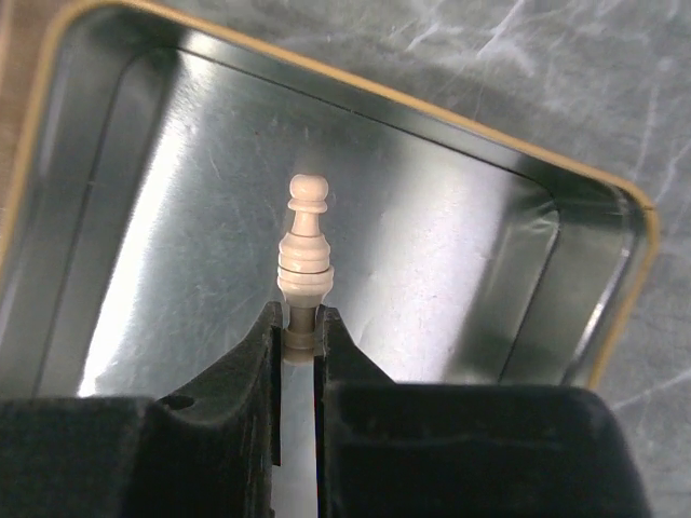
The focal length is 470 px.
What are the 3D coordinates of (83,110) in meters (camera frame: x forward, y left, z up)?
(0.152, 0.088, 0.050)

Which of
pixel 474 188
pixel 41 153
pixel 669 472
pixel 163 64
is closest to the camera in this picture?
pixel 41 153

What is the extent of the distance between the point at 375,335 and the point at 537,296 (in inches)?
2.74

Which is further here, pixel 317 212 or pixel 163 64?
pixel 163 64

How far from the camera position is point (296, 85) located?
0.176 m

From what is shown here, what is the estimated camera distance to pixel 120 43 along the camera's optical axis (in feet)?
0.490

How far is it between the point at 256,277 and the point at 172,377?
55 millimetres

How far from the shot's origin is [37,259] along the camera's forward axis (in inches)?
5.70

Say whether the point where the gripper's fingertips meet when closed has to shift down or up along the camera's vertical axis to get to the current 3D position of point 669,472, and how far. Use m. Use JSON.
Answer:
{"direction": "down", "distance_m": 0.083}

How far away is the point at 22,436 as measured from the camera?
31 millimetres

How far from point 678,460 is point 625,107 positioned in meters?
0.166

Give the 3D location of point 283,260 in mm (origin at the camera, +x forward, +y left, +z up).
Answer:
(137, 18, 0)

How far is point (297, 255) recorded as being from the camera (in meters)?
0.135

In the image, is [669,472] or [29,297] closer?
[29,297]

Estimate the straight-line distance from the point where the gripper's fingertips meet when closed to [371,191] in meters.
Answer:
0.063

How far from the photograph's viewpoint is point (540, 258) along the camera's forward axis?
19.8cm

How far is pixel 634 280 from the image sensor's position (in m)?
0.146

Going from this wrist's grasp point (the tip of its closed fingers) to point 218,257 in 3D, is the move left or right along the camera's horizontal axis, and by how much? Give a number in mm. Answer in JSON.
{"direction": "left", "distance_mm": 38}

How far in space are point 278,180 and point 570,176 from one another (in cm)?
10.3

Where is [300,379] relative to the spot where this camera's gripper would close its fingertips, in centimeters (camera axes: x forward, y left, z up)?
(4.9, 0.7, -3.3)

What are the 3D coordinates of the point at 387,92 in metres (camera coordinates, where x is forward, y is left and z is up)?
(0.129, -0.011, 0.046)

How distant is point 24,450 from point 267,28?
0.176 metres

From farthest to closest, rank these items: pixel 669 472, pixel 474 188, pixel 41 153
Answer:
pixel 669 472 → pixel 474 188 → pixel 41 153

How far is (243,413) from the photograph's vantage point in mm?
66

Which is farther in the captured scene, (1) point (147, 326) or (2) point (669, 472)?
(2) point (669, 472)

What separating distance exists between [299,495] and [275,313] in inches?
4.55

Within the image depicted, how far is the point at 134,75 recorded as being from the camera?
6.61 inches
